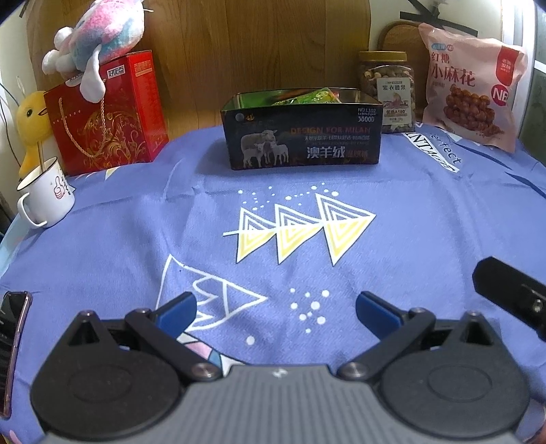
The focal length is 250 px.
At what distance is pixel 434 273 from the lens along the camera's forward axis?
186 mm

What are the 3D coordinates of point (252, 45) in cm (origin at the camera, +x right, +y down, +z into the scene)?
(-5.0, -34.5, 36.9)

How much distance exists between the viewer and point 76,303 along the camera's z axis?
18.2 centimetres

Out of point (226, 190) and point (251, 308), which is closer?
point (251, 308)

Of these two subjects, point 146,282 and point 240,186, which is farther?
point 240,186

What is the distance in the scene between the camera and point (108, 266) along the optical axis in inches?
8.41

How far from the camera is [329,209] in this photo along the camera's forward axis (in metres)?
0.25

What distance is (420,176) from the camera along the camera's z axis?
0.28 metres

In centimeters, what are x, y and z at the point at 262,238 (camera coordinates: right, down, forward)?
(-1.5, 0.3, 23.1)

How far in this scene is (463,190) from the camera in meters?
0.25

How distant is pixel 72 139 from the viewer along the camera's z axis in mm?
316

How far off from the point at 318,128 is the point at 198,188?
6.33 inches

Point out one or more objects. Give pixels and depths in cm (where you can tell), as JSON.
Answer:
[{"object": "white mug", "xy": [46, 192]}, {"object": "dark open tin", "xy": [303, 143], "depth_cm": 30.0}, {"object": "plush toy", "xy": [99, 37]}, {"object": "phone", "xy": [13, 337]}, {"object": "yellow duck", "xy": [30, 119]}, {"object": "red gift box", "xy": [105, 113], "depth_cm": 30.9}]

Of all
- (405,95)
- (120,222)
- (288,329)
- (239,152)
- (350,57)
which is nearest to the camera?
(288,329)

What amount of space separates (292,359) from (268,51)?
1.566 ft

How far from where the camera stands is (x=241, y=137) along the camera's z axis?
0.29 m

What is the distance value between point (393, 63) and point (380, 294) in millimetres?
379

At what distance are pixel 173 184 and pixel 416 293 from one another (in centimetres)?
29.7
